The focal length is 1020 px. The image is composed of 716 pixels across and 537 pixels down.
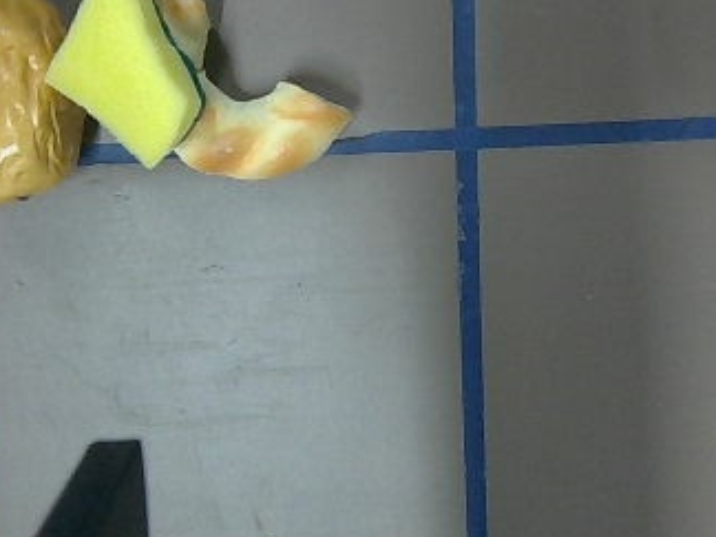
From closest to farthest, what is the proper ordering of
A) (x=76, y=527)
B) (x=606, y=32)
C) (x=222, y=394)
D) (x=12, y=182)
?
(x=76, y=527) → (x=12, y=182) → (x=606, y=32) → (x=222, y=394)

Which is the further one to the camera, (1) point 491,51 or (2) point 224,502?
(2) point 224,502

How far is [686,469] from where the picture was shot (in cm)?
47.3

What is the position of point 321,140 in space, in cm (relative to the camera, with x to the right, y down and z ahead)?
(-1.6, -5.5, 43.5)

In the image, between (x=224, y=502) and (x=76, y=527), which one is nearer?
(x=76, y=527)

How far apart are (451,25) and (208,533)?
25.8 centimetres

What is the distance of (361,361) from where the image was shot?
47.1cm

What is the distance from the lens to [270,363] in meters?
0.472

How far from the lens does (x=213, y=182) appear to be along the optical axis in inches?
18.15

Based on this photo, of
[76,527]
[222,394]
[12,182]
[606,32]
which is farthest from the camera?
[222,394]

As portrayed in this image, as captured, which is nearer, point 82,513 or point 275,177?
point 82,513

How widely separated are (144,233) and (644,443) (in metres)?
0.247

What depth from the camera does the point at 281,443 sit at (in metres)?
0.477

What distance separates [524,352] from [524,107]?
0.111 metres

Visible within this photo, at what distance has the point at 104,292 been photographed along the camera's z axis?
0.470m

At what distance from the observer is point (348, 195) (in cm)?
46.0

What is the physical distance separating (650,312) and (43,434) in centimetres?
28.4

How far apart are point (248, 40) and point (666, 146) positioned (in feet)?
0.630

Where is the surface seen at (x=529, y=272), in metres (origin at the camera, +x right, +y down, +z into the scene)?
(0.078, 0.002, 0.463)

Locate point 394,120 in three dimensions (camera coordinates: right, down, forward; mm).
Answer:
(16, -66, 453)

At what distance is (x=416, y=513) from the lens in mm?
479

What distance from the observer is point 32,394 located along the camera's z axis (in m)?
0.477

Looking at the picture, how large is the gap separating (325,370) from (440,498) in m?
0.080
